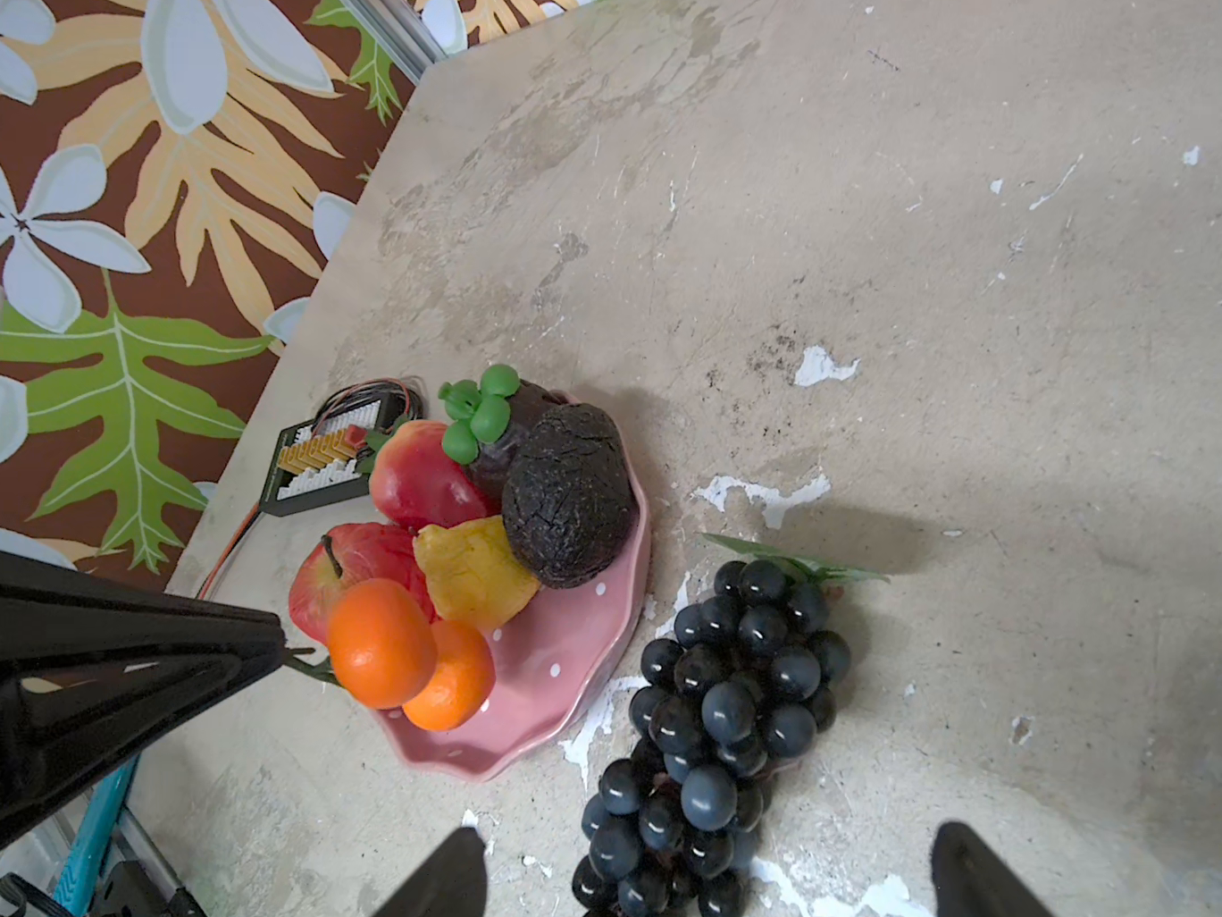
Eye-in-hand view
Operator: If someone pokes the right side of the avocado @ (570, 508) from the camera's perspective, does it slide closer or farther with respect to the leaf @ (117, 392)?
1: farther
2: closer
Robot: 2
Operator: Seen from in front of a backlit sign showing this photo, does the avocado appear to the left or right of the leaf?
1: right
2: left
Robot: 1
